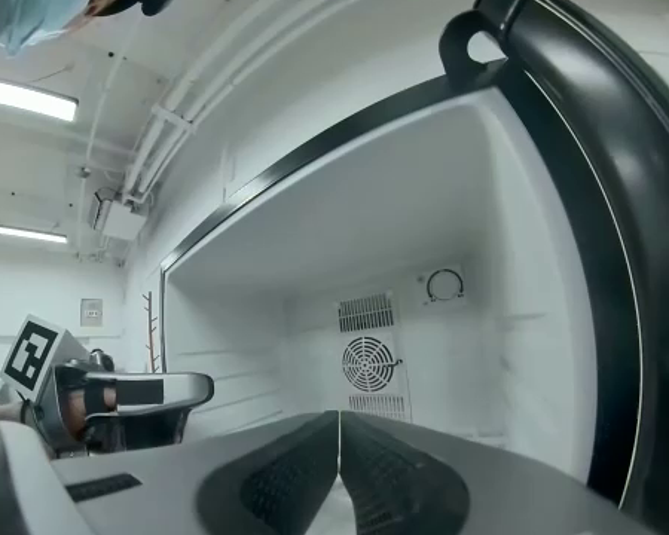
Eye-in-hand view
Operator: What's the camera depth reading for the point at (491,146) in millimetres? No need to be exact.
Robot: 94 mm
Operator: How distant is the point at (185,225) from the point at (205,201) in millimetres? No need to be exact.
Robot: 401 mm
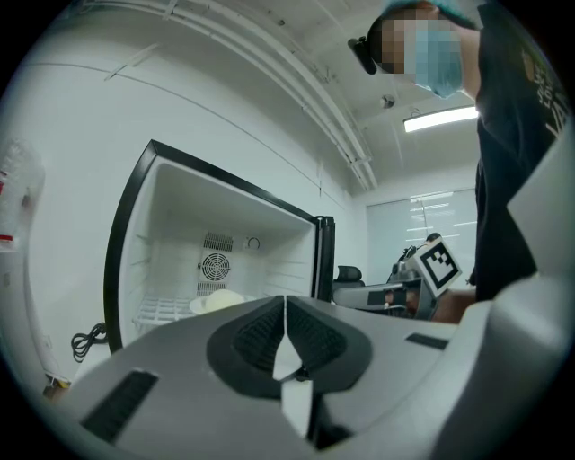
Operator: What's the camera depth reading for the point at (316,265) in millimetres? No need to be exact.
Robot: 351 mm
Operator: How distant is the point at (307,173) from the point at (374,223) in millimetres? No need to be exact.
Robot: 1797 mm
